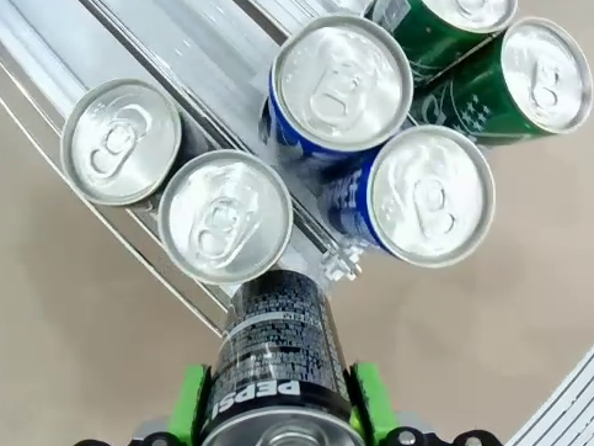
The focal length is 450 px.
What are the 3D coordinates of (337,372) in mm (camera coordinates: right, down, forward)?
(12, 45, 128)

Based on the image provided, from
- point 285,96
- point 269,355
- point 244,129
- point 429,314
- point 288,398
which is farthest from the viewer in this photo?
point 429,314

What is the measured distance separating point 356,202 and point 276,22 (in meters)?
0.176

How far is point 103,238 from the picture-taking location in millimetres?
289

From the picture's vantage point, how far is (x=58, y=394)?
0.950ft

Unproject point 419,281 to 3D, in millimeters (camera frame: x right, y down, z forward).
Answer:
(89, 42, 310)

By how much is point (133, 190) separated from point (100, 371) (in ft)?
0.632

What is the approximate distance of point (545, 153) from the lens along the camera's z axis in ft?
1.034

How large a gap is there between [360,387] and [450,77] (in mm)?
162

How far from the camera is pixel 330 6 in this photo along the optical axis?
0.288 m

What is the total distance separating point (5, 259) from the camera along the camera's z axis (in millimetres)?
282

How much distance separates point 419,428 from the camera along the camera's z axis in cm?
11.2

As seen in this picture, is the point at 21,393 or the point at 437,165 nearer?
the point at 437,165

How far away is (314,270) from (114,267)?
0.139 m

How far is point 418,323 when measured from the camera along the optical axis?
0.311m

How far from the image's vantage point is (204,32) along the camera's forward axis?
282 millimetres

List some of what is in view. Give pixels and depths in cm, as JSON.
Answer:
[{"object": "black Pepsi can", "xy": [272, 343], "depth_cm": 13.2}]

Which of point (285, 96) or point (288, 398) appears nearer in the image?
point (288, 398)
